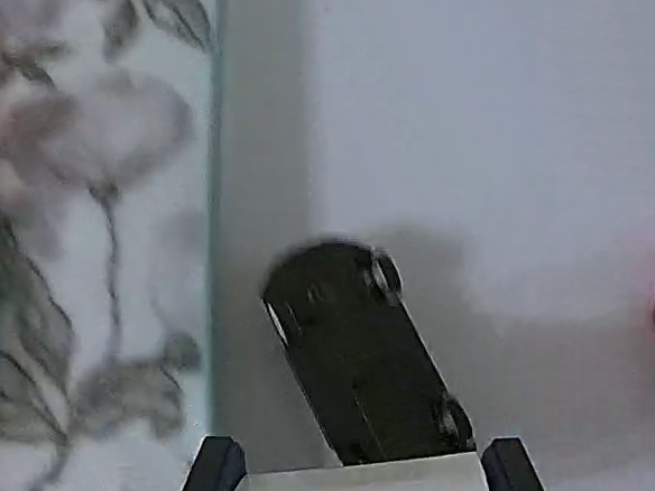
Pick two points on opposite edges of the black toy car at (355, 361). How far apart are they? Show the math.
Real size ≈ 3.4 cm
Endpoints: (299, 389), (418, 332)
Size in the image = √((418 - 299)² + (389 - 332)²) = 132 px
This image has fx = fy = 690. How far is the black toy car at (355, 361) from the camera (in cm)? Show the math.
Distance = focal length · real size / size in the image = 690 · 3.4 / 132 = 17.8 cm
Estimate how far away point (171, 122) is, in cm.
22.1
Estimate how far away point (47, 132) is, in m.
0.21
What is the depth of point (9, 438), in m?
0.18
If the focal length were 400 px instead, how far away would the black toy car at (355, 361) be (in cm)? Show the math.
Distance = focal length · real size / size in the image = 400 · 3.4 / 132 = 10.3 cm
